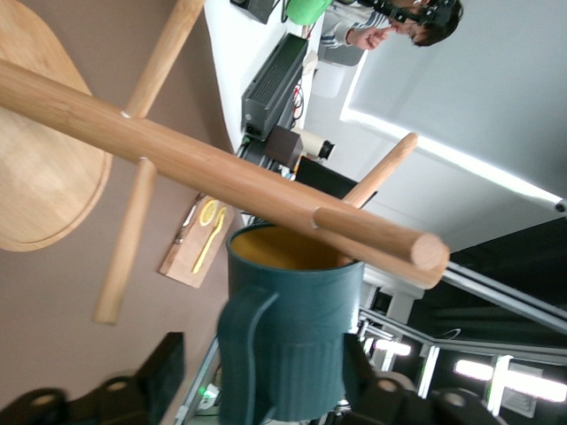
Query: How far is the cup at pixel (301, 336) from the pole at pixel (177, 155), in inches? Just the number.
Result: 4.2
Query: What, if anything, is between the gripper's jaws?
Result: A blue-green mug
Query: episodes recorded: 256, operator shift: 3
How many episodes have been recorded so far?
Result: So far, 256 episodes have been recorded.
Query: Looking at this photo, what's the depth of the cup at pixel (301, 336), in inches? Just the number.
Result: 6.6
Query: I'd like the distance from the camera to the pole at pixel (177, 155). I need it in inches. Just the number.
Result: 6.5
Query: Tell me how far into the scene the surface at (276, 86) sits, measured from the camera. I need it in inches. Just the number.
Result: 28.9
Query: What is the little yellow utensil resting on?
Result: A small wooden board
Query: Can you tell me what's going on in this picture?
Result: A robot gripper's view, tilted sideways, shows a mug by a wooden rack with pegs, with a small board, a person and bright strip lights in the background.
